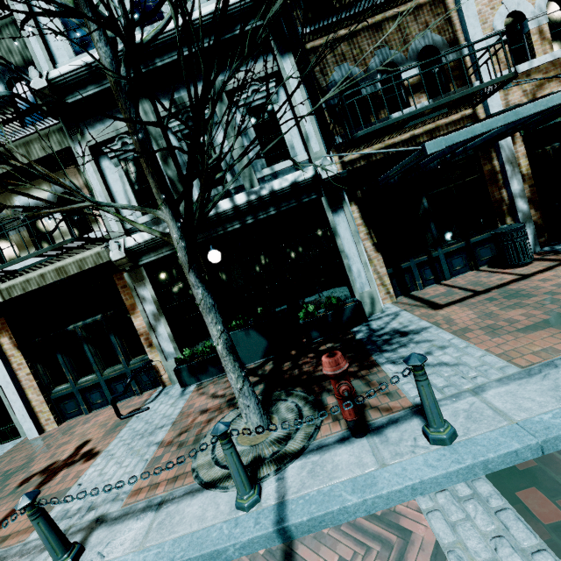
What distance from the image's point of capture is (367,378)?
13.8 feet

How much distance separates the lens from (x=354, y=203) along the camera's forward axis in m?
6.84

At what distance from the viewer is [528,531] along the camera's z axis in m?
1.91

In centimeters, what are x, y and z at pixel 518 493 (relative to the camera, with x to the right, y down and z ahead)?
(182, 163, 214)

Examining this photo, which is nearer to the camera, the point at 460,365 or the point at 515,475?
the point at 515,475

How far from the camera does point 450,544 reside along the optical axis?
1.99m

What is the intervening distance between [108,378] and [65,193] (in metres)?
4.78

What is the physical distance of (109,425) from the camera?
6090 millimetres

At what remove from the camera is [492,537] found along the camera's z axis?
1.94 metres

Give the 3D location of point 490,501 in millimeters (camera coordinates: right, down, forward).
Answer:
(1615, 1703, 2158)

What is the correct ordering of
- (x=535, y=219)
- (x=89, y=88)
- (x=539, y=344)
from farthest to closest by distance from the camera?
(x=535, y=219) > (x=89, y=88) > (x=539, y=344)

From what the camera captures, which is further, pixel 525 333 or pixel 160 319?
pixel 160 319

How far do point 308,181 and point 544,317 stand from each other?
4.79 metres

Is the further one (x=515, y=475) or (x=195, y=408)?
(x=195, y=408)

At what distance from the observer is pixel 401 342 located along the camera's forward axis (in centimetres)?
486

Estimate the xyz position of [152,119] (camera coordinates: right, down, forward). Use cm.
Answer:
(-290, -364, 634)

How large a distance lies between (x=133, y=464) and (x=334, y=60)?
8.87 meters

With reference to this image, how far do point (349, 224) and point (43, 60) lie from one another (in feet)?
25.4

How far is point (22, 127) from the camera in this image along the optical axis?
643 centimetres

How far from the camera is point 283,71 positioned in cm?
609

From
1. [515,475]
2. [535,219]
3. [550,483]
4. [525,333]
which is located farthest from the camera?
[535,219]

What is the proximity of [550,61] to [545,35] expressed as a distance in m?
0.59

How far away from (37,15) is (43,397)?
7.87 m
